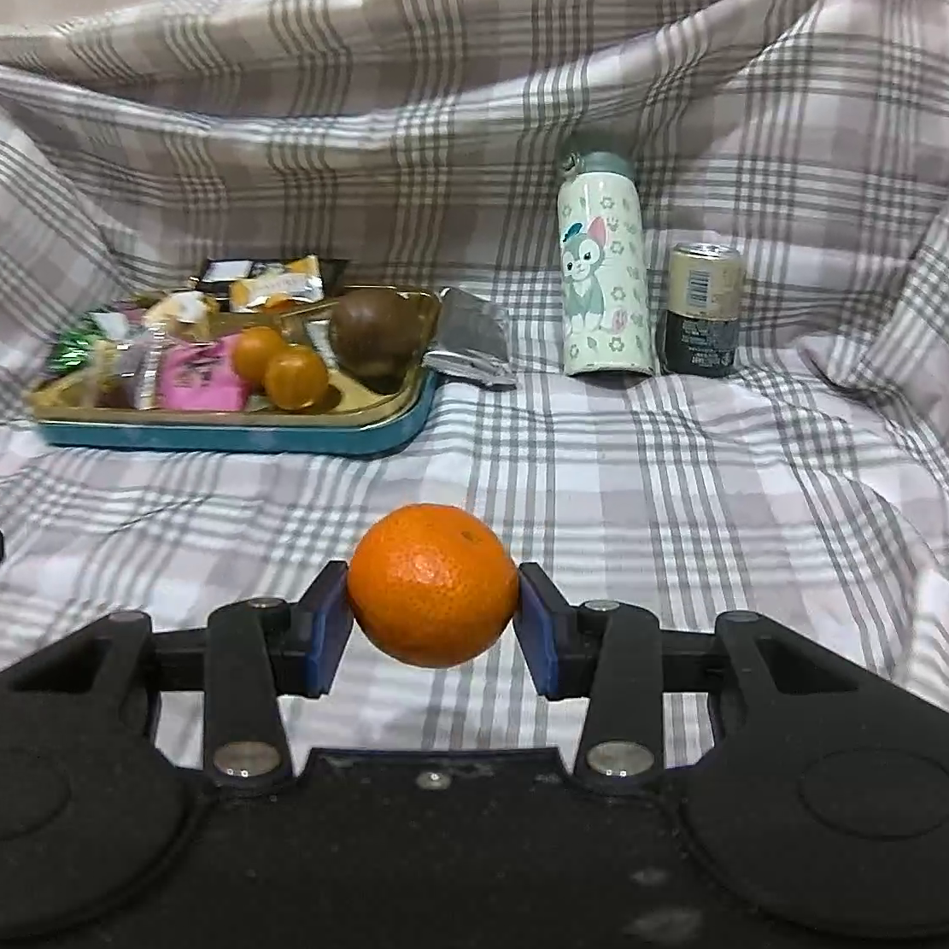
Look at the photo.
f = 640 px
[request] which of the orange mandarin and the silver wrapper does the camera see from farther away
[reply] the silver wrapper
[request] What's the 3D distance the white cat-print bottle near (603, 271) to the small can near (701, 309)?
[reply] 3.0 inches
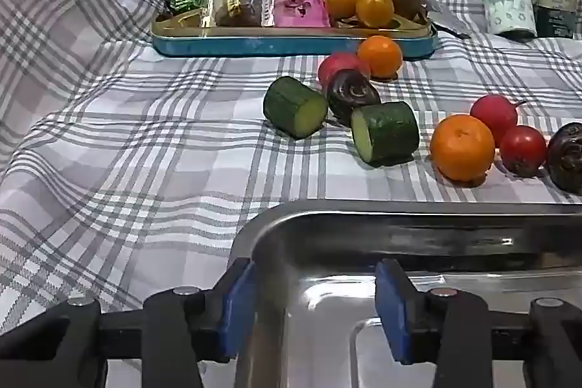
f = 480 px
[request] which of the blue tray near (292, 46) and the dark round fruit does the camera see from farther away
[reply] the blue tray
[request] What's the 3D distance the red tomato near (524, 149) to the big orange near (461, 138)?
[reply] 2.0 inches
